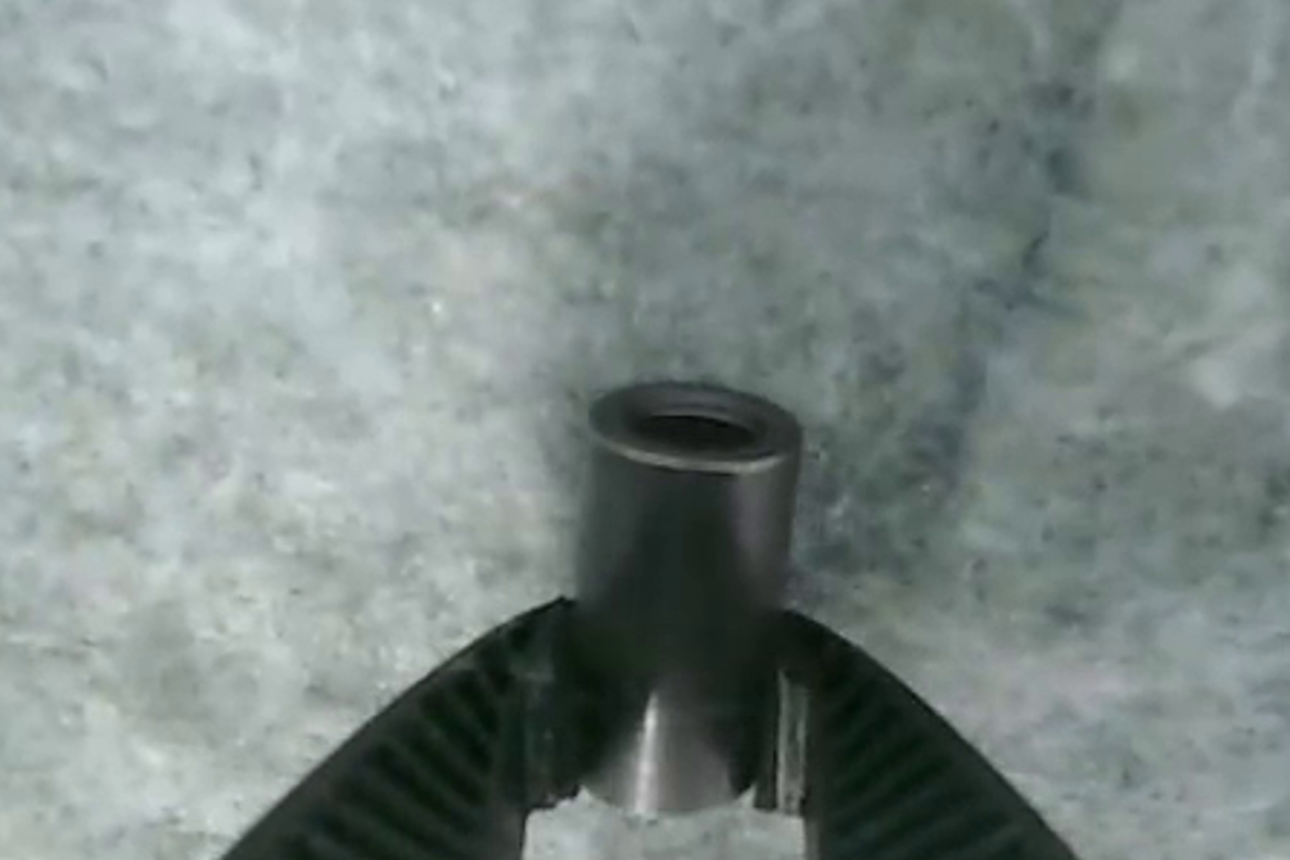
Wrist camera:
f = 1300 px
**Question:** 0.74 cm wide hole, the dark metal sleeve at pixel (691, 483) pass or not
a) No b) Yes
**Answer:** a

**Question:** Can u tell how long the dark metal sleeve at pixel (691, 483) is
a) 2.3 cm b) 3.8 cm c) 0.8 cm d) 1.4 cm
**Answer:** b

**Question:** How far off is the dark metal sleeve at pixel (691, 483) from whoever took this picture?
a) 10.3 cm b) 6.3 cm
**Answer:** a

